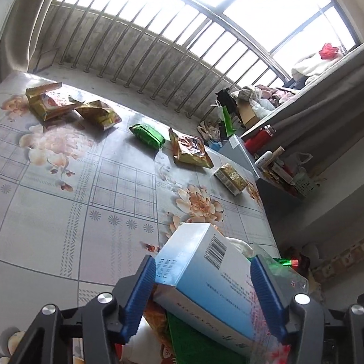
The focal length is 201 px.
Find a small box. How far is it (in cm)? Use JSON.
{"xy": [230, 179], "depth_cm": 45.6}
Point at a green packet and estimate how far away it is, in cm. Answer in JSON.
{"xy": [147, 135], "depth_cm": 36.0}
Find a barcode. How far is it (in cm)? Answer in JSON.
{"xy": [215, 251], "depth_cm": 15.9}
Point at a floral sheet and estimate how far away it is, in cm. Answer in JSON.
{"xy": [37, 204], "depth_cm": 17.8}
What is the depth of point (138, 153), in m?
0.345
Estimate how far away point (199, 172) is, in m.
0.436
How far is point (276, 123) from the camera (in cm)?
101.1
